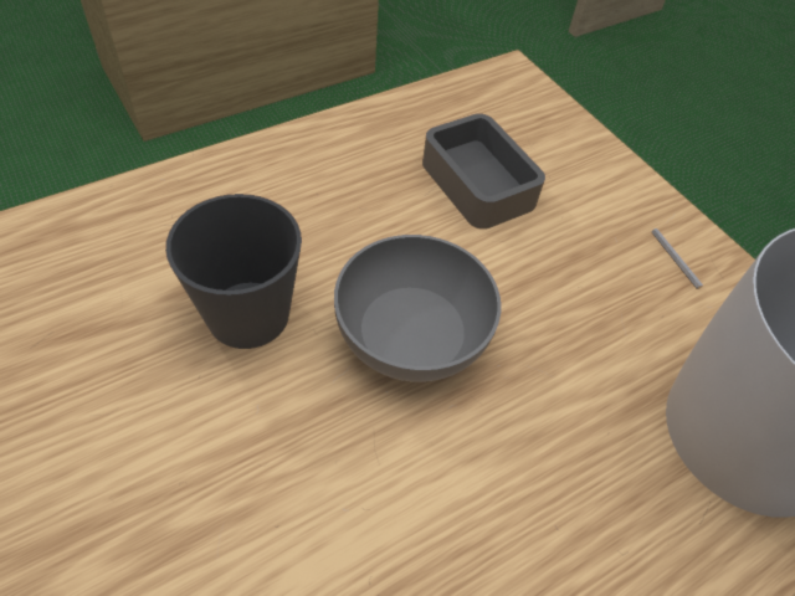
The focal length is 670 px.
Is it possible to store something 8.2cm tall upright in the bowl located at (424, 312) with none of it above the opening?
no

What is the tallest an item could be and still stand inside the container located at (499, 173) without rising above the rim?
around 2.5cm

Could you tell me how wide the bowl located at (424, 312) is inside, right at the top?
around 10.6cm

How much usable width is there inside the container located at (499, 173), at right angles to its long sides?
around 5.4cm

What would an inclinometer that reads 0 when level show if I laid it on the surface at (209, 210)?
around 80°

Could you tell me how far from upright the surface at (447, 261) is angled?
around 15°

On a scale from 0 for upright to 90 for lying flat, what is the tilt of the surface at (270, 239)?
around 9°

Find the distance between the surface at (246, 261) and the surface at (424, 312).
around 13.3cm

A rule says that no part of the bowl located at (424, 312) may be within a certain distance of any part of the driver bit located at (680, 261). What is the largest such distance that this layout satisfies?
around 17.6cm

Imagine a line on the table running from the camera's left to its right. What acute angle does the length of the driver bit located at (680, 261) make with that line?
around 68°

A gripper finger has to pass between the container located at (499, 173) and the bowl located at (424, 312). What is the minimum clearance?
around 6.5cm

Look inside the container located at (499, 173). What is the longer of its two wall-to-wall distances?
around 8.4cm

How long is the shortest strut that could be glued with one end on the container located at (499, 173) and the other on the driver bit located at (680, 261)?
around 9.7cm

